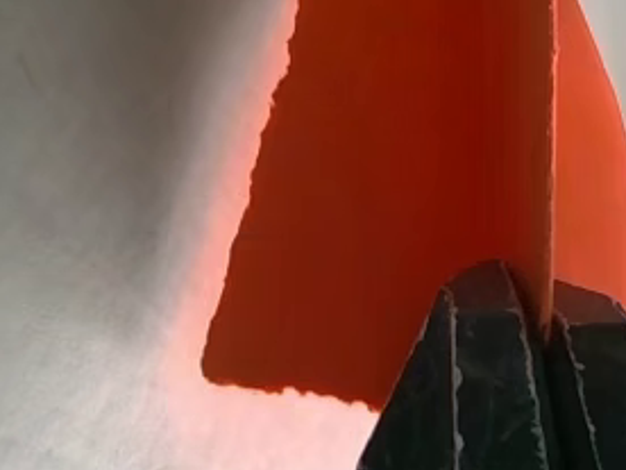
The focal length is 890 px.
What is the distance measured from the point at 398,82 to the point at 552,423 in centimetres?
7.4

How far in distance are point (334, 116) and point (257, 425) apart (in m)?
0.045

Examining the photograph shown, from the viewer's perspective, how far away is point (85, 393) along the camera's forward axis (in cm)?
10.5

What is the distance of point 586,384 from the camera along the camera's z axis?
6.9 centimetres

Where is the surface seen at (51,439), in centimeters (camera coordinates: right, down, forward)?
(-2.8, 2.2, 10.2)

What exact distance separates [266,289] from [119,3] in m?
0.042

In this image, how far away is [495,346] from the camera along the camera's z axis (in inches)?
2.97

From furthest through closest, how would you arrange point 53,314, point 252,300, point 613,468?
point 252,300 → point 53,314 → point 613,468

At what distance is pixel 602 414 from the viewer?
66 millimetres

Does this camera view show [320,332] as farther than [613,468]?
Yes

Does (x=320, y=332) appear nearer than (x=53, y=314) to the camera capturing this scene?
No

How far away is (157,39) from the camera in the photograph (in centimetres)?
11.4

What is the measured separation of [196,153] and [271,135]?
1.5 centimetres

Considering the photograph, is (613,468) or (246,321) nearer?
(613,468)

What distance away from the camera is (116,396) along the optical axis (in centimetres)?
11.0

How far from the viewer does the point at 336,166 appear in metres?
0.129

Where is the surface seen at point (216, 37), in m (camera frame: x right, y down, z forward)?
(-0.013, -0.027, 0.123)

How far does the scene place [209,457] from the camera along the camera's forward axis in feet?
0.400

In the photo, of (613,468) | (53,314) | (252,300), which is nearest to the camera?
(613,468)

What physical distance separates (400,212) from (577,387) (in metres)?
0.059

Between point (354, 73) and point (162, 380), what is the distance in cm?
5.2

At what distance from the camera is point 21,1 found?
0.318 feet

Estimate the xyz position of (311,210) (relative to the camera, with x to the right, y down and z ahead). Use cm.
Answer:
(0.0, -0.4, 12.7)
